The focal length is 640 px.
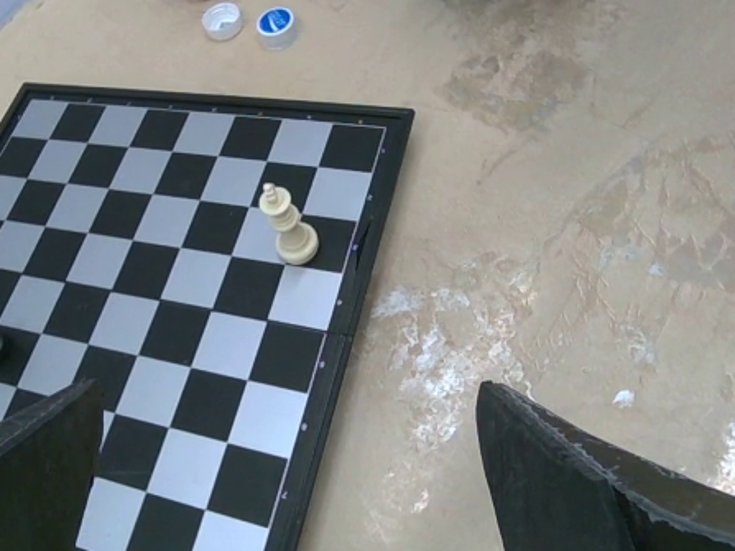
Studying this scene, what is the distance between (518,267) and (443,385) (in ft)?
0.27

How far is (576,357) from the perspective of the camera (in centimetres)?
34.8

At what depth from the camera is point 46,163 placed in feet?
1.47

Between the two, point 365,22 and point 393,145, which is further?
point 365,22

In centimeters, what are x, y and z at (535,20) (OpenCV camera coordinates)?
(11.7, -17.8, 46.0)

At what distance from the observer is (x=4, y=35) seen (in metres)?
0.56

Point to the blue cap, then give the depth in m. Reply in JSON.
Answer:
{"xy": [277, 23], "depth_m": 0.481}

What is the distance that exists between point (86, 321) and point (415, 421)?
207 mm

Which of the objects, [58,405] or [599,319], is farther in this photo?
[599,319]

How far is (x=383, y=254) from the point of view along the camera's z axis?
1.292 ft

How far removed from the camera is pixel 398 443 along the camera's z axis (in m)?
0.34

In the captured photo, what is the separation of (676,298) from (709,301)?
1.6cm

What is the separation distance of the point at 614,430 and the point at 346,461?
0.451ft

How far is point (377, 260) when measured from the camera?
1.286 ft

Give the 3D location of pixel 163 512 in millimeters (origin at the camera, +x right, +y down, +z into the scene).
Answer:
(-105, 122, 321)

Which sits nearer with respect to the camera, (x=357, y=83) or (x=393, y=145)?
(x=393, y=145)

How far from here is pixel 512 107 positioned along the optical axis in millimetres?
429

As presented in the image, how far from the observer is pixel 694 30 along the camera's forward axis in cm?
43.4

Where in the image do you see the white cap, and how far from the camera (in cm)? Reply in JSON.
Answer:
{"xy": [221, 23], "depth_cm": 50.5}
